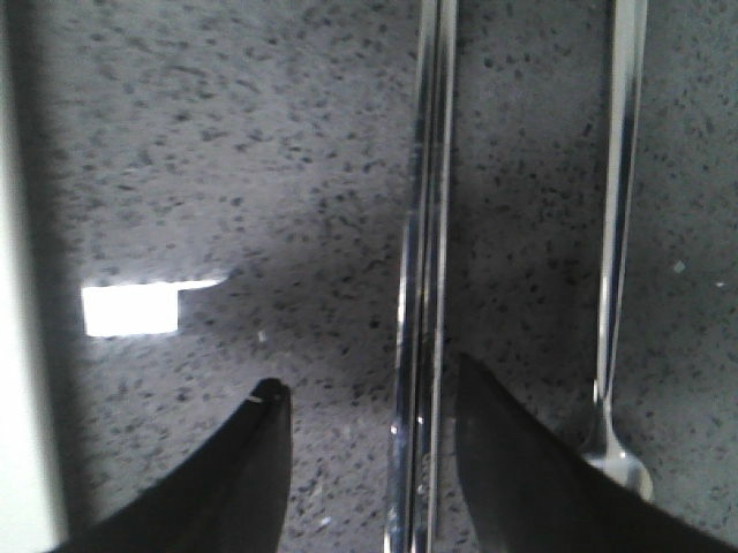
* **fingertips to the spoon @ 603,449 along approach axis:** 0.032m.
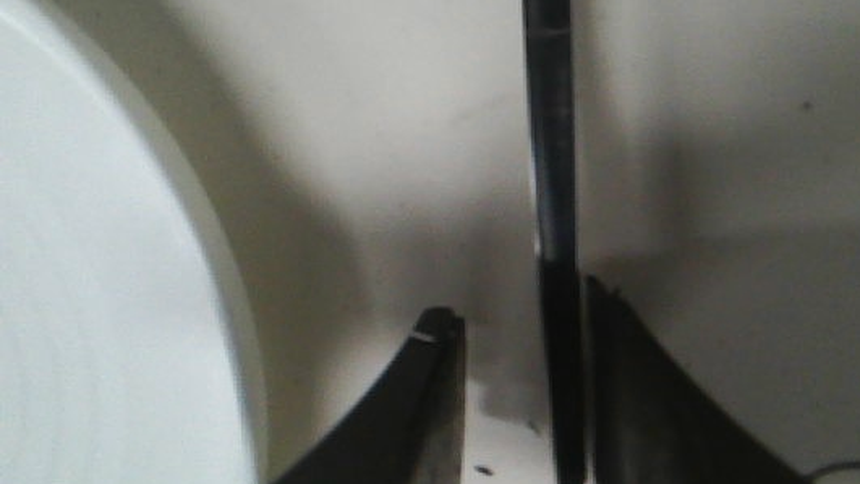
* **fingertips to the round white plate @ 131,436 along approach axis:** 0.019m.
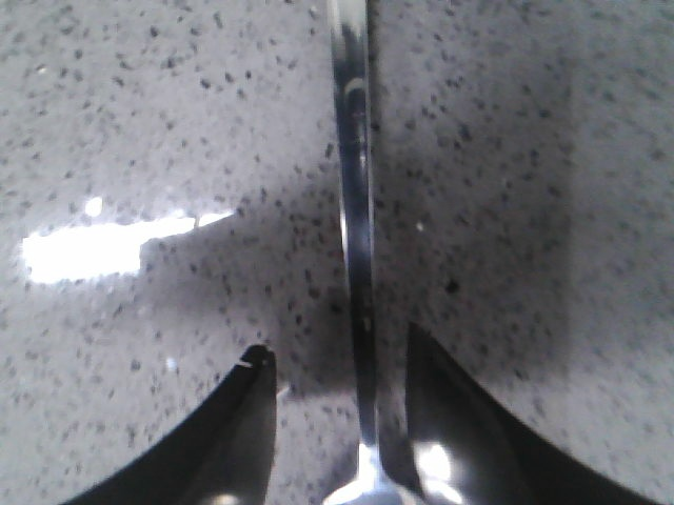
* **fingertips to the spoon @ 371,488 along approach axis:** 0.013m.
